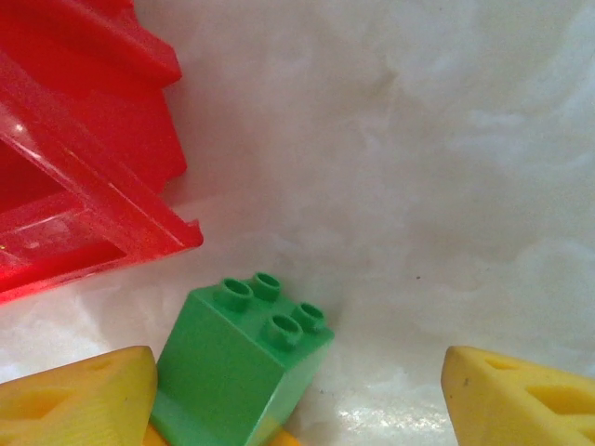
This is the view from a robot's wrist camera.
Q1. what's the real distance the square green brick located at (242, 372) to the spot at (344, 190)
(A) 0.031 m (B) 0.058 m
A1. B

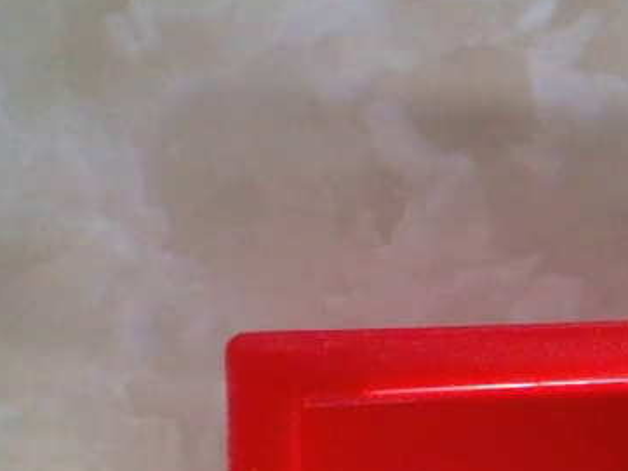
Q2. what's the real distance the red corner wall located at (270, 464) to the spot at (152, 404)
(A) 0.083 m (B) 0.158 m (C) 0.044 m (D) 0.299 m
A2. A

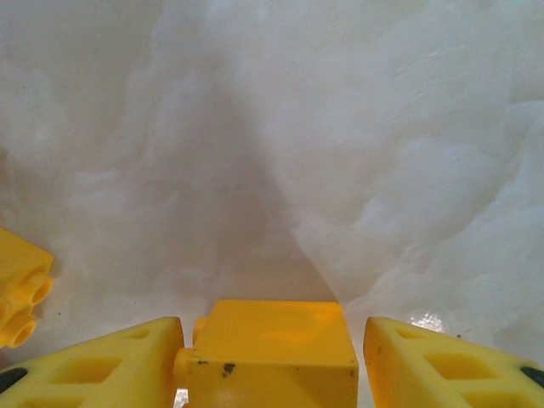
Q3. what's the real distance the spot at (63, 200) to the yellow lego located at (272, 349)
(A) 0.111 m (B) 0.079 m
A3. B

